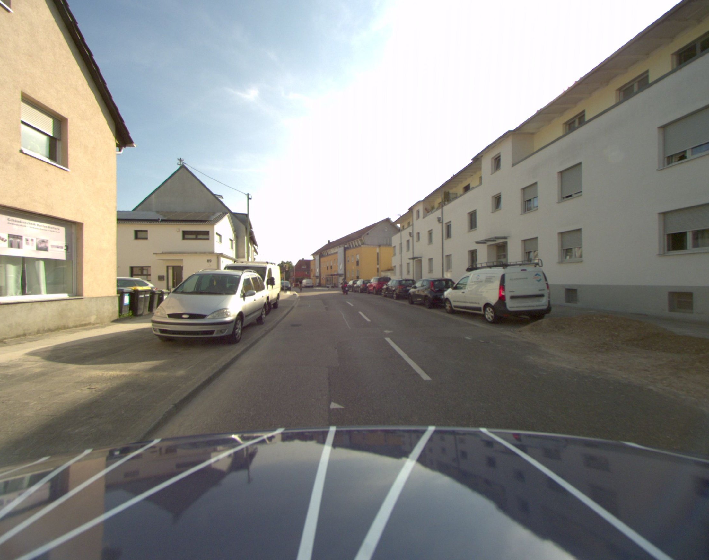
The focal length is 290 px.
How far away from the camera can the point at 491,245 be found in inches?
765

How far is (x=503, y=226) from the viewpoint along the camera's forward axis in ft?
58.4

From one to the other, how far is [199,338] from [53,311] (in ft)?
15.3

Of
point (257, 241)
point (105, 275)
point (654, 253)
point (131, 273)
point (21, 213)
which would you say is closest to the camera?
point (21, 213)

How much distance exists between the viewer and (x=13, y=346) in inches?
231

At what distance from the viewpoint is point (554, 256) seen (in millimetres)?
14175

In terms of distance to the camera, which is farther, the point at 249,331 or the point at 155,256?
the point at 155,256

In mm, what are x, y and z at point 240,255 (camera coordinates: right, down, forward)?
(-11771, -2544, 29134)

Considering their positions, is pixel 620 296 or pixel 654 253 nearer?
pixel 654 253

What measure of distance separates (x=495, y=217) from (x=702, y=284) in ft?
33.7

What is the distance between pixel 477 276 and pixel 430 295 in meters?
3.77

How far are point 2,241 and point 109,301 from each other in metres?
3.17

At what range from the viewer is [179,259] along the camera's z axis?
19157 mm

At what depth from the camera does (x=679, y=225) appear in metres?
9.70

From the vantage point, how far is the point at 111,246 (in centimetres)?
878

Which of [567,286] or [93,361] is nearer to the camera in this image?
[93,361]

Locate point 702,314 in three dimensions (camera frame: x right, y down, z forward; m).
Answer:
(9.80, 0.97, 9.07)

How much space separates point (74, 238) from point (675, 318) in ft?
58.7

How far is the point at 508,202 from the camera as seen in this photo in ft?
56.9

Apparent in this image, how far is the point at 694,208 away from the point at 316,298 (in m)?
19.7

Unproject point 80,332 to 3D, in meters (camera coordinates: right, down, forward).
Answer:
(-7.68, 1.48, 7.60)

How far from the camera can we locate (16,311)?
597 centimetres

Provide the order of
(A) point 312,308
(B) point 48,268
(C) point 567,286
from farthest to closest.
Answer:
(A) point 312,308, (C) point 567,286, (B) point 48,268
